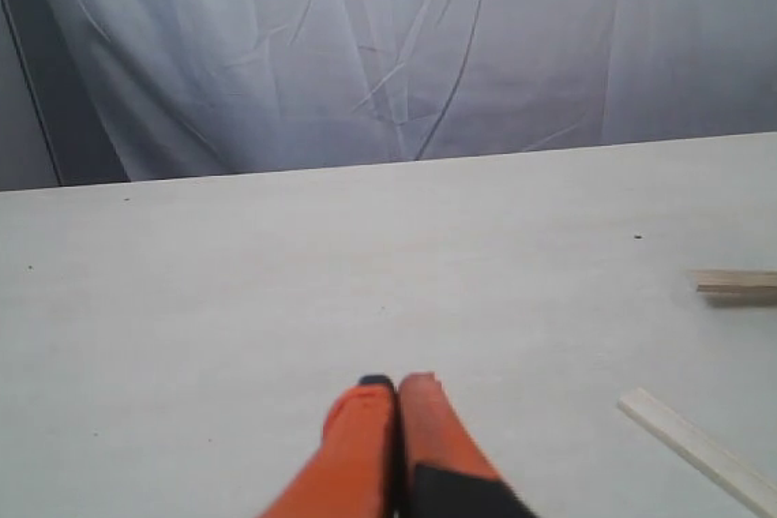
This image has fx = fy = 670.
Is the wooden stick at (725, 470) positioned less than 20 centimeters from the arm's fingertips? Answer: No.
